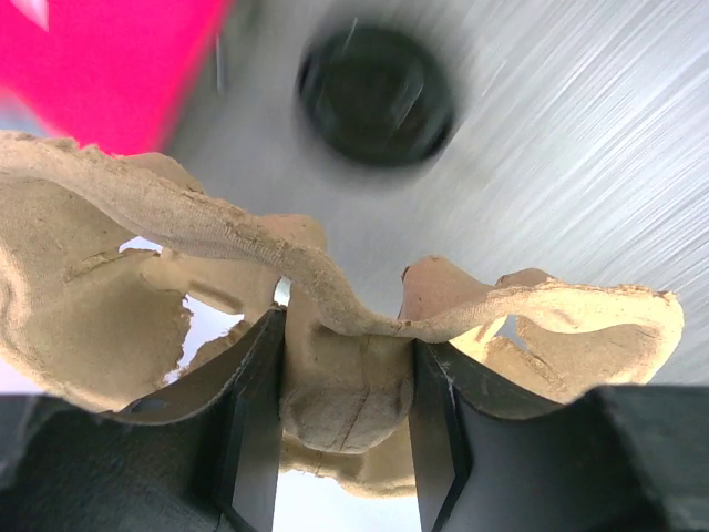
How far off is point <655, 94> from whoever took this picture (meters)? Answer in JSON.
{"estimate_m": 0.275}

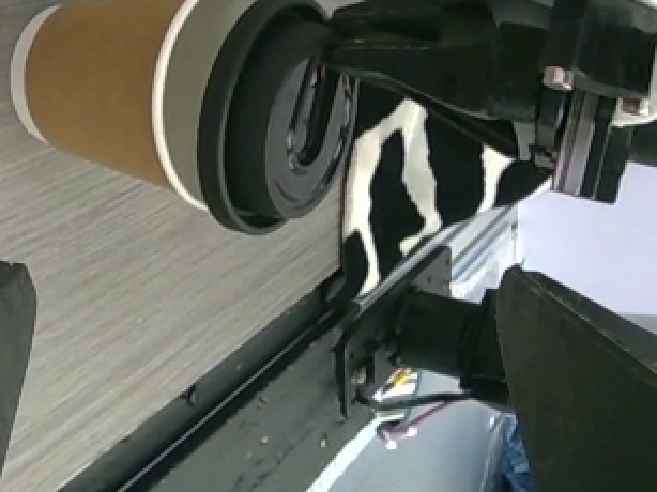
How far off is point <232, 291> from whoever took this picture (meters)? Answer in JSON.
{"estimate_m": 0.499}

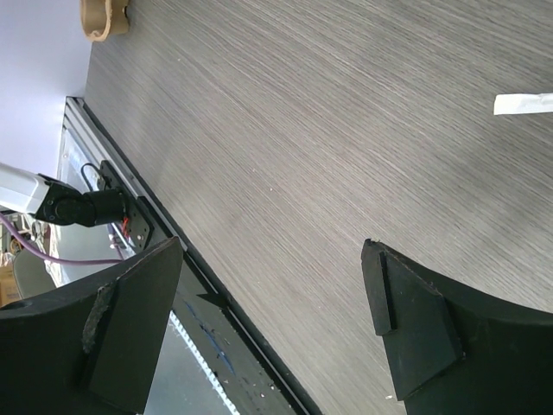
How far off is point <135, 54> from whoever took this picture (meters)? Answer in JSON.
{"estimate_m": 0.540}

